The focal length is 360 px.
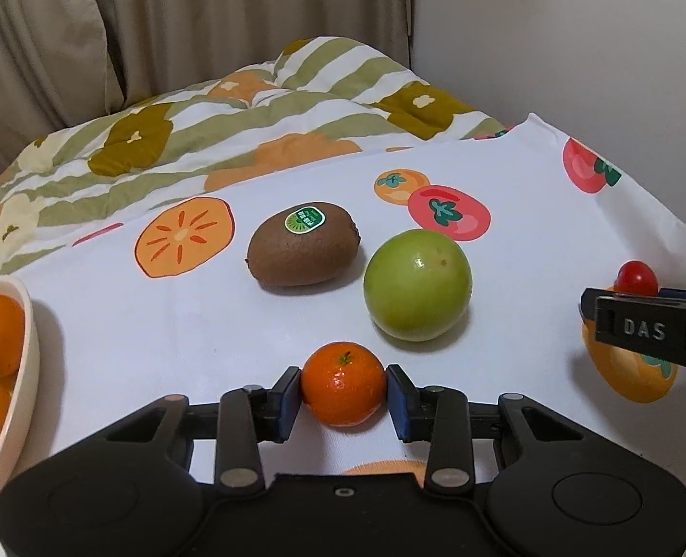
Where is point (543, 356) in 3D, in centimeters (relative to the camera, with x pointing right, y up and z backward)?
(11.1, -4.2, -17.3)

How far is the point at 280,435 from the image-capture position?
0.341 feet

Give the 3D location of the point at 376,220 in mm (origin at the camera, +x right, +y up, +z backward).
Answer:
(23, 41, -248)

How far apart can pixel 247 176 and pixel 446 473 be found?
611 millimetres

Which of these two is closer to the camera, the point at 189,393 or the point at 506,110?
the point at 189,393

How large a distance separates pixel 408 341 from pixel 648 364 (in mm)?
161

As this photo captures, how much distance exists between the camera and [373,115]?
687mm

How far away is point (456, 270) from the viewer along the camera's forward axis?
0.515 feet

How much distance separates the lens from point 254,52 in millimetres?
1061

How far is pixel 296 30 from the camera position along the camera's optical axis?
1.052 meters

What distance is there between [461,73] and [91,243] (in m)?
1.128

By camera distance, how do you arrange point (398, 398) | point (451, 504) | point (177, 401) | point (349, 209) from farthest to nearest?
point (349, 209) → point (398, 398) → point (177, 401) → point (451, 504)

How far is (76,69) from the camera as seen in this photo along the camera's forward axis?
2.367 feet

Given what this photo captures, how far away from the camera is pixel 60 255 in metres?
0.255

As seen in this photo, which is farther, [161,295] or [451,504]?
[161,295]

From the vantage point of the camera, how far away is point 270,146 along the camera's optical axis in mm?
656

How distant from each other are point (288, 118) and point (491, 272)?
0.617 meters

